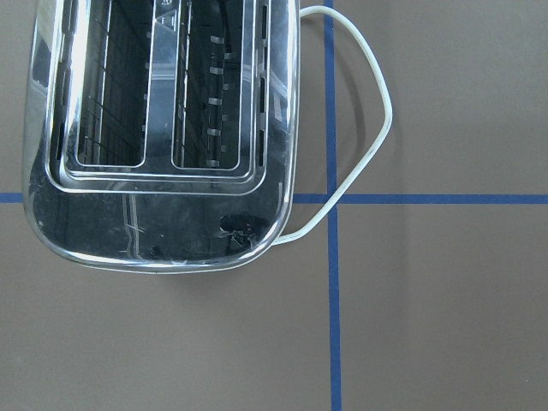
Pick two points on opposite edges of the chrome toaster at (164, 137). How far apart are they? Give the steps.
True size ≈ 15.3 cm
Endpoints: (23, 137), (296, 137)
Size in the image = 296 - 23 = 273 px
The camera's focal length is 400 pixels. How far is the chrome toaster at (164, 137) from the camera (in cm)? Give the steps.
Depth = focal length * true size / size in the image = 400 * 15.3 / 273 = 22.4 cm
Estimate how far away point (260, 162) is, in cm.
22.3
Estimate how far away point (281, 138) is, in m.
0.22
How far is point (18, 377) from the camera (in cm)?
37.8
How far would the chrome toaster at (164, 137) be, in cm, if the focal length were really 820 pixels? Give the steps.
Depth = focal length * true size / size in the image = 820 * 15.3 / 273 = 46.0 cm
